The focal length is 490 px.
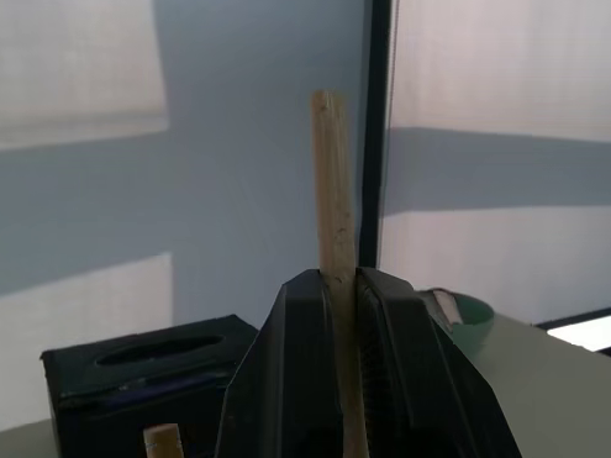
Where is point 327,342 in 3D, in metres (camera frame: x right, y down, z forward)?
(0.003, 0.016, 0.069)

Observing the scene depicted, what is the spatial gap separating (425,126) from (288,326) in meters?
0.864

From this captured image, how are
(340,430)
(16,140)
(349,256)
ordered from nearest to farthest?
1. (340,430)
2. (349,256)
3. (16,140)

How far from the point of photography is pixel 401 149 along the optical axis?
34.47 inches

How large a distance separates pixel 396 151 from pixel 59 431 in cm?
67.2

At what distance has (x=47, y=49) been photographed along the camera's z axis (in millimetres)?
605

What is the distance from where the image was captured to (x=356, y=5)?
81.8 centimetres

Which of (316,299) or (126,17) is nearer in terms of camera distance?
(316,299)

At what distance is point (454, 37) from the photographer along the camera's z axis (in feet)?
2.847

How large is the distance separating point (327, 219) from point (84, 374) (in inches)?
16.32

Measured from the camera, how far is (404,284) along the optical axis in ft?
0.283

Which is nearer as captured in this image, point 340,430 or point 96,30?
point 340,430

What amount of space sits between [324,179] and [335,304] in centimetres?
2.5

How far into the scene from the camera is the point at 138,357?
468 millimetres

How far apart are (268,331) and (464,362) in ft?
0.094

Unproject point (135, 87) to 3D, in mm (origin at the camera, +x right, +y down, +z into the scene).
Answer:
(-231, -193, 665)

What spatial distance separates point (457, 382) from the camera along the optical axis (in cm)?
6.5

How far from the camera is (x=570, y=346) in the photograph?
71.8cm

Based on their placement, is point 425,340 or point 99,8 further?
point 99,8

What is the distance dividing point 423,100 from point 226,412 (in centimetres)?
87.6

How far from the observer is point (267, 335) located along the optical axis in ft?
0.239

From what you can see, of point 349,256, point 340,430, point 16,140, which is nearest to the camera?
point 340,430

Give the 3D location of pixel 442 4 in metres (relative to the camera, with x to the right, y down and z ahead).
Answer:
(0.233, -0.382, 0.845)
